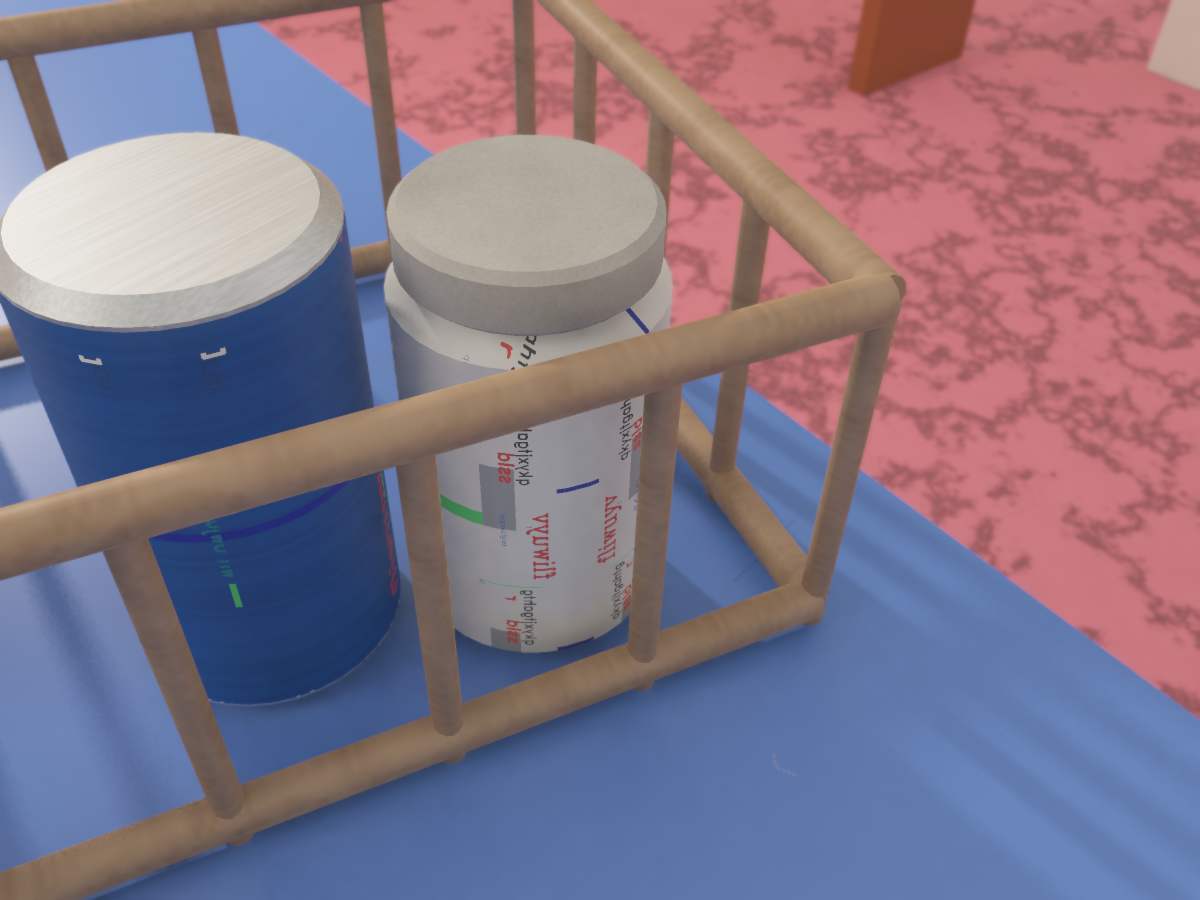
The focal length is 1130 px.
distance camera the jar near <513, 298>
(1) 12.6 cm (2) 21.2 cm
2

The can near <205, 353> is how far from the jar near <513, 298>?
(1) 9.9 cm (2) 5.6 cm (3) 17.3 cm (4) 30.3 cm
2

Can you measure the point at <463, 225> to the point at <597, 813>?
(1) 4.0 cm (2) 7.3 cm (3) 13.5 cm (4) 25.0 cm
3

